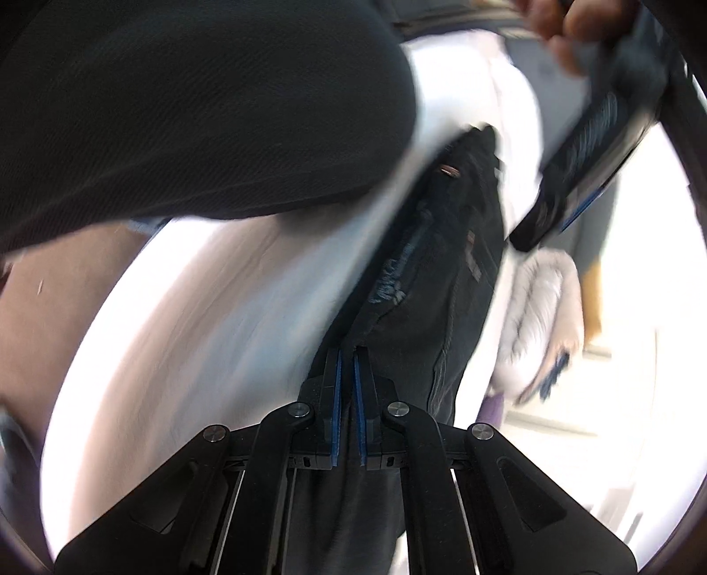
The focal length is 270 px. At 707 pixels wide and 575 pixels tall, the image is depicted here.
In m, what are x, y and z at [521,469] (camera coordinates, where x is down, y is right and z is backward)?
(0.049, 0.046, -0.051)

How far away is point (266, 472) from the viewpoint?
0.175 ft

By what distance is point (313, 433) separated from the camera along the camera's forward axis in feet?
0.238

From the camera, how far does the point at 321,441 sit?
0.070 meters

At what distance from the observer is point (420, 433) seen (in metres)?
0.067

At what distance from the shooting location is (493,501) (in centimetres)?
4.2

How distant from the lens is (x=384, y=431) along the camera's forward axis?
7.4 centimetres

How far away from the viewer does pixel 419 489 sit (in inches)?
1.93

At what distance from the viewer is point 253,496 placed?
45mm

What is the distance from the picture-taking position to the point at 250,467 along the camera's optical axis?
2.13 inches
